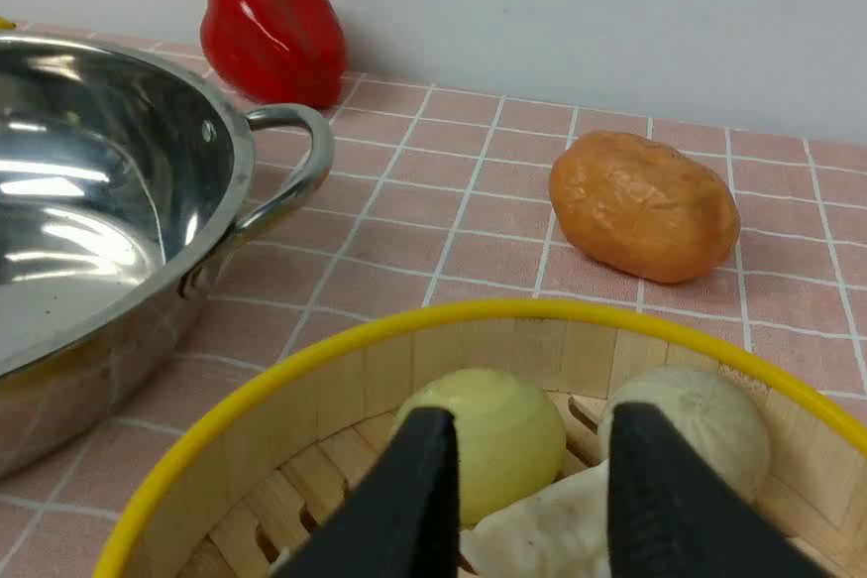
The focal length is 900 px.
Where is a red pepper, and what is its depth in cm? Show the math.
Pixel: (273, 44)
Edge pixels: (201, 25), (345, 49)
Size in pixels = √((345 − 201)² + (49 − 25)²) = 146 px
Actual size ≈ 8.6 cm
Depth = focal length × actual size / size in pixels = 900 × 8.6 / 146 = 53.0 cm
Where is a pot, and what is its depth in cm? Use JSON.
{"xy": [54, 155], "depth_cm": 43.5}
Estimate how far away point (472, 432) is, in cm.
26.3
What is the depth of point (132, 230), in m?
0.423
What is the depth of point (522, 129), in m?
0.547
